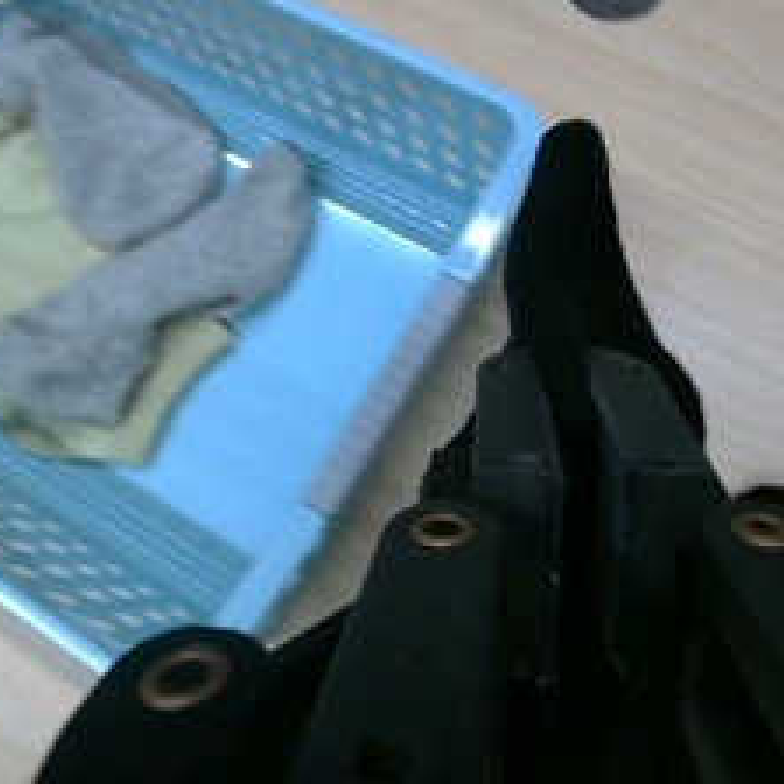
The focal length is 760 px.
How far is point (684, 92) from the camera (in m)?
0.34
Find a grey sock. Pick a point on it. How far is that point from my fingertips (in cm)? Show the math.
Where the fingertips would meet: at (552, 407), depth ≈ 11.2 cm
Grey sock: at (68, 355), depth ≈ 28.6 cm
Forward = object depth − fingertip depth = 28.6 − 11.2 = 17.4 cm
Right of the fingertips ≈ -16.9 cm
Down from the fingertips ≈ -0.9 cm
Straight-line distance = √(forward² + right² + down²) = √(17.4² + (-16.9)² + (-0.9)²) = 24.3 cm
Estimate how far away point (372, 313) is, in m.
0.32
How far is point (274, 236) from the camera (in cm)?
31.5
